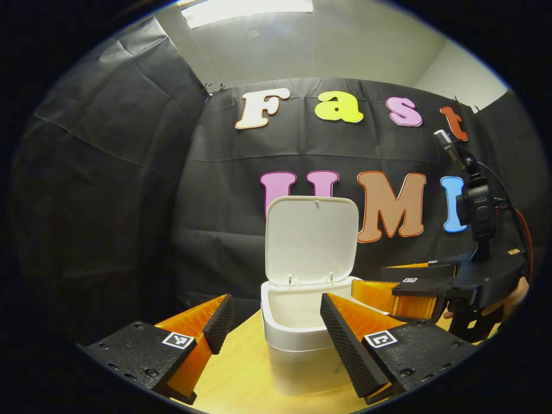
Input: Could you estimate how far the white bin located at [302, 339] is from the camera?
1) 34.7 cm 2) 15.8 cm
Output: 2) 15.8 cm
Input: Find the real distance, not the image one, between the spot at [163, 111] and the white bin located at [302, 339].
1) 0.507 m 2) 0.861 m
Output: 2) 0.861 m
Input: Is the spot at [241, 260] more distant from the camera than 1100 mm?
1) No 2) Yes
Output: 1) No
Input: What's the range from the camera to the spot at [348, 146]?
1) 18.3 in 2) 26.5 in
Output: 2) 26.5 in
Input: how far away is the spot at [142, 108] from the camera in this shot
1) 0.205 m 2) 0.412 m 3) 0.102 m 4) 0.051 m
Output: 2) 0.412 m
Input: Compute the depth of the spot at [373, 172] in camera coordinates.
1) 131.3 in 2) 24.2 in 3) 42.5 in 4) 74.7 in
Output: 2) 24.2 in
